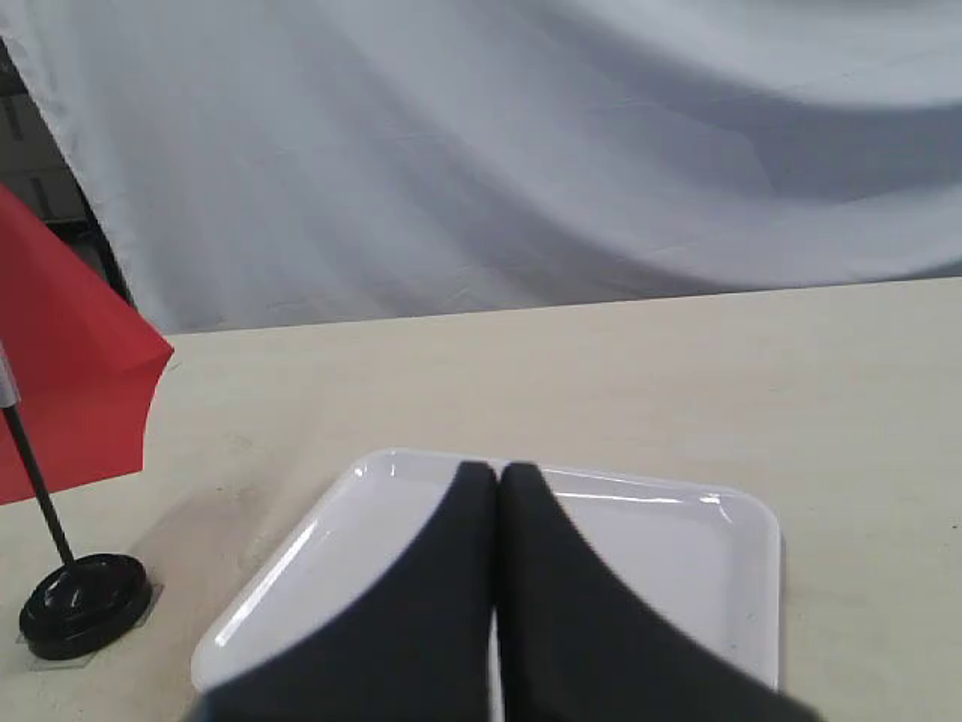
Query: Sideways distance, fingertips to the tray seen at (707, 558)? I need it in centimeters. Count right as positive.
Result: +11.9
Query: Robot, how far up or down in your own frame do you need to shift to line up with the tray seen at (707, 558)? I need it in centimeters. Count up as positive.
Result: -17.1
